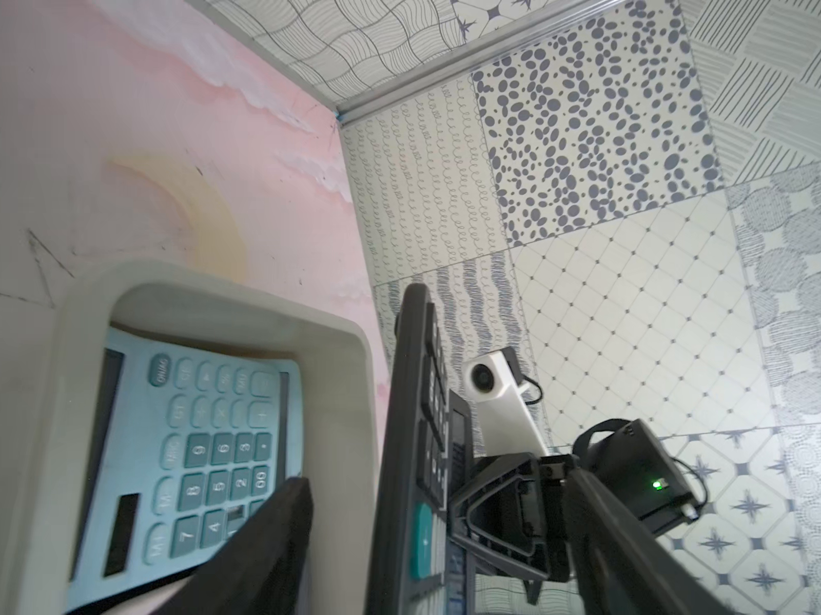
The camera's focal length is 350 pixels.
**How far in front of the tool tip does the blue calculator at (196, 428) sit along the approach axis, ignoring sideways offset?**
about 3.9 inches

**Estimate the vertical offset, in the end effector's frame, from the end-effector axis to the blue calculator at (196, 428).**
down 3.1 inches

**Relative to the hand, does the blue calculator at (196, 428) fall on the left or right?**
left

